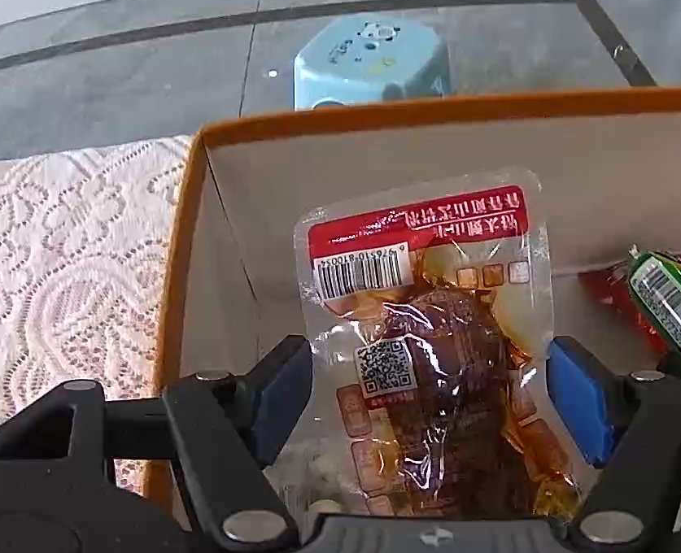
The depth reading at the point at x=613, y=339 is 0.26 m.
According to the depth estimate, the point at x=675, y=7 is 1.19 m from the camera.
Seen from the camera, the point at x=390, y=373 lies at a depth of 0.14 m.
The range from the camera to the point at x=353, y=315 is 0.15 m.
